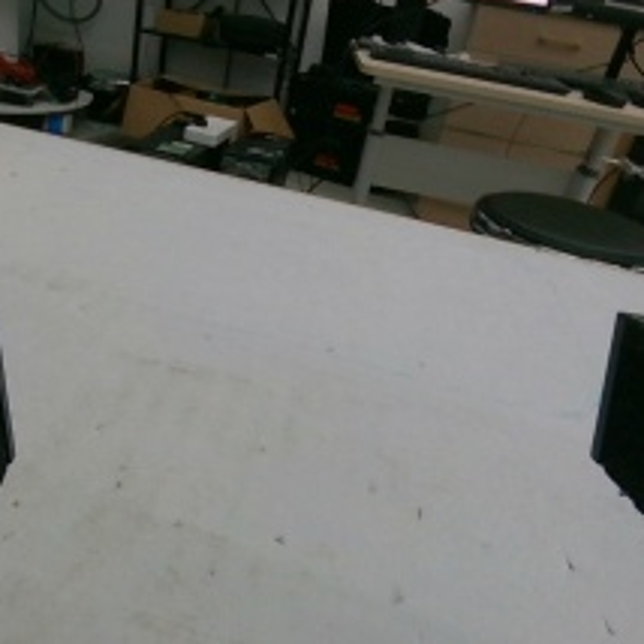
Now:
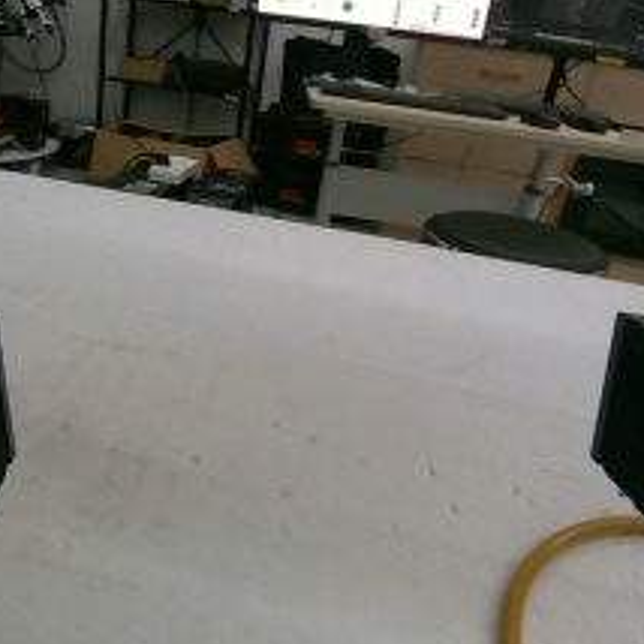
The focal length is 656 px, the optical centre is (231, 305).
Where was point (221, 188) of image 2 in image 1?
[258, 152]
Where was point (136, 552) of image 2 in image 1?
out of view
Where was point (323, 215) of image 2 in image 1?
[363, 186]
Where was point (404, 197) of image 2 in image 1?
[451, 172]
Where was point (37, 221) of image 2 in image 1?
[78, 197]
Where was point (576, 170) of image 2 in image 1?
[633, 150]
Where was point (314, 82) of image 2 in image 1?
[363, 45]
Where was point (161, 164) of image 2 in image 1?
[197, 124]
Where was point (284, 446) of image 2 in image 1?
[385, 522]
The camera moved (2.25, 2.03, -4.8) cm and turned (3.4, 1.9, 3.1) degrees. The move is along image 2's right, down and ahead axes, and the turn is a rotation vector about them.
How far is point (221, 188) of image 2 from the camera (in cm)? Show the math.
Same point in image 1: (258, 152)
Lens distortion: small
With the camera's turn undone = (258, 152) rotated by (-3.4, -1.9, -3.1) degrees = (229, 192)
Disparity in x = 229 − 221 = 8 px, too small to triangulate
Depth ≈ 185.5 cm
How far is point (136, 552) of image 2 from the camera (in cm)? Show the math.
Same point in image 1: out of view, so can't triangulate
Depth ≈ 17.6 cm
